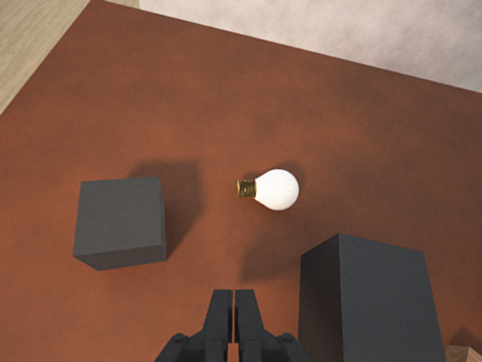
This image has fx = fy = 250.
### is it lined up with the bulb located at (270,189) within 3.6 cm or not
Yes or no?
No.

### is it lined up with the cube located at (120,223) within 5 cm or not
Yes or no?
No.

### How far across, left or right, is the block located at (367,303) from the jaws (centimeters)?
Right 7.8 cm.

